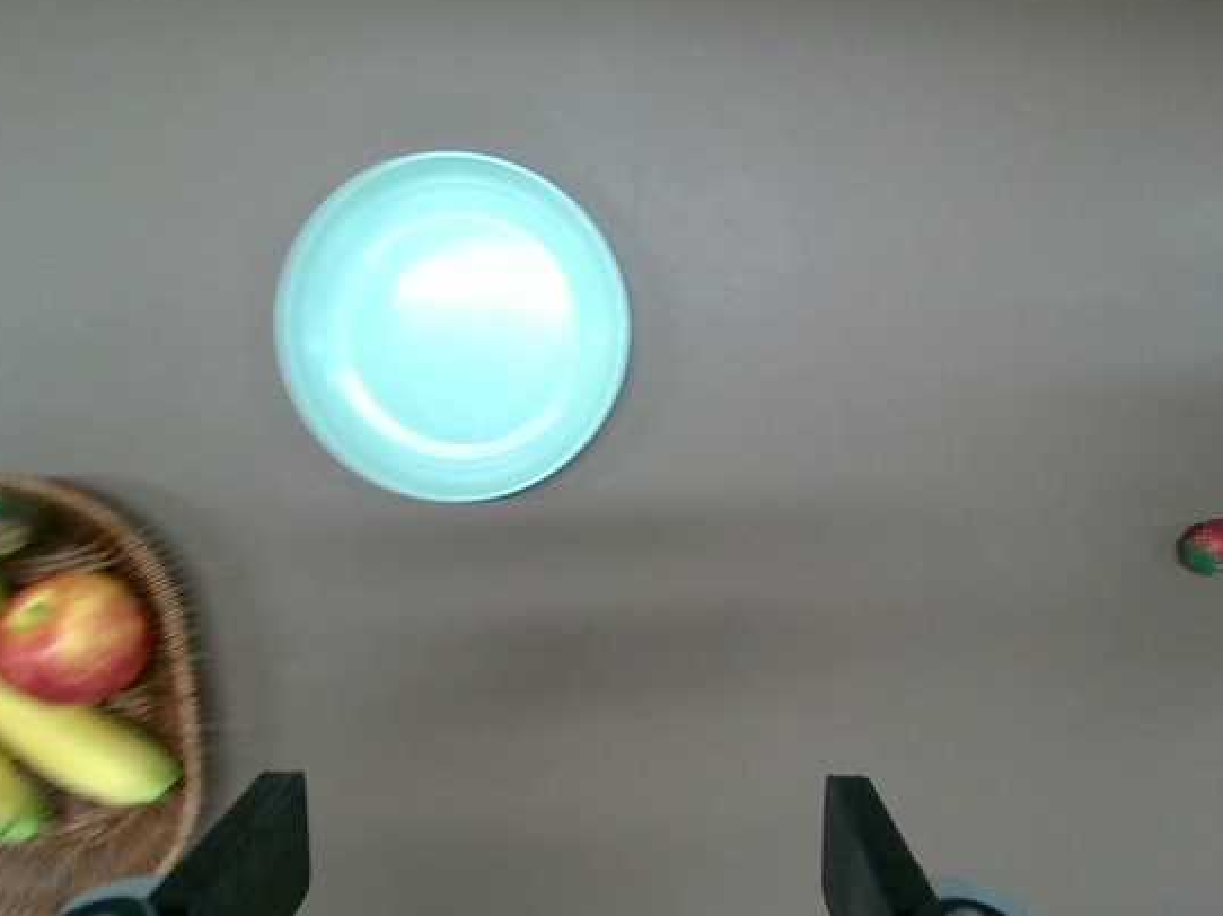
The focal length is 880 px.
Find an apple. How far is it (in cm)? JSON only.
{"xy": [68, 635], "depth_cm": 46.3}
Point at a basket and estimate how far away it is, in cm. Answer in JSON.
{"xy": [170, 691], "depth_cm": 51.9}
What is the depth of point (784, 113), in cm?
51.4
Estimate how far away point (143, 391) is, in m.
0.519
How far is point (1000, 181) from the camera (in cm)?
52.2
